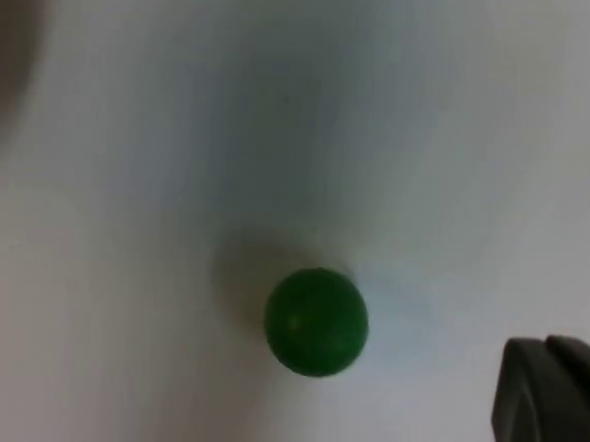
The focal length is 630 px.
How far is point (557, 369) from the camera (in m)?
0.104
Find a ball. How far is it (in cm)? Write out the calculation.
Pixel: (315, 319)
Edges: (316, 267), (316, 376)
Size in pixels = 376 − 267 = 109 px
Real size ≈ 4.3 cm
Distance = focal length × real size / size in pixels = 630 × 4.3 / 109 = 24.9 cm
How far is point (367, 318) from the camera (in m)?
0.262
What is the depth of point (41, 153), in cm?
27.8
